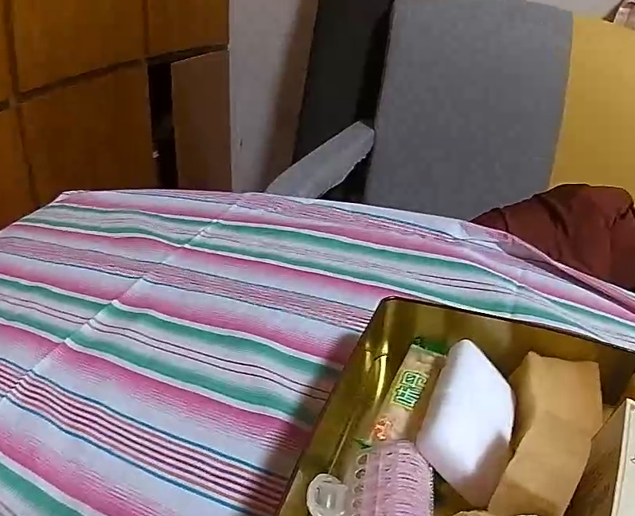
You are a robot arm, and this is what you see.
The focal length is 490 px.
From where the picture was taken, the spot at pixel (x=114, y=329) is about 15 inches away.
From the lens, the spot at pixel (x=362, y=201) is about 43 inches away.
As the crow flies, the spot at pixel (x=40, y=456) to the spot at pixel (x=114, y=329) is 5 inches.
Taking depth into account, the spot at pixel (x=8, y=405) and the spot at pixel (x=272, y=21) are 49 inches apart.
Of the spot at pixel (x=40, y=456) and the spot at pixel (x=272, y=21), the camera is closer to the spot at pixel (x=40, y=456).
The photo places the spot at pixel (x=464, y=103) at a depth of 38 inches.
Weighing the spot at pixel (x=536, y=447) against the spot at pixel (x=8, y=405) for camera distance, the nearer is the spot at pixel (x=536, y=447).
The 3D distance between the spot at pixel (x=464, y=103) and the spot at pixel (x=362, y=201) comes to 12 inches.
